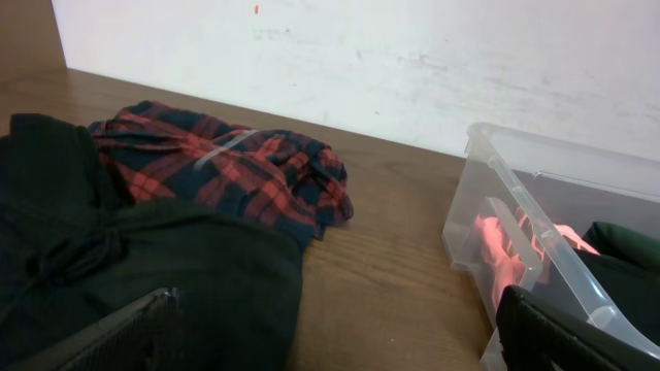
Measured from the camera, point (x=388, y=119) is 0.592 m away.
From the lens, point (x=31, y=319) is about 0.167 m away.
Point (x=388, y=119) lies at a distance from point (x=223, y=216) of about 0.401 m.
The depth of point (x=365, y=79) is 0.559 m.
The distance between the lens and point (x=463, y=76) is 0.541 m.
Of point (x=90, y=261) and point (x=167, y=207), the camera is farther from point (x=167, y=207).
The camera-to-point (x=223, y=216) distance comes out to 0.266 m.
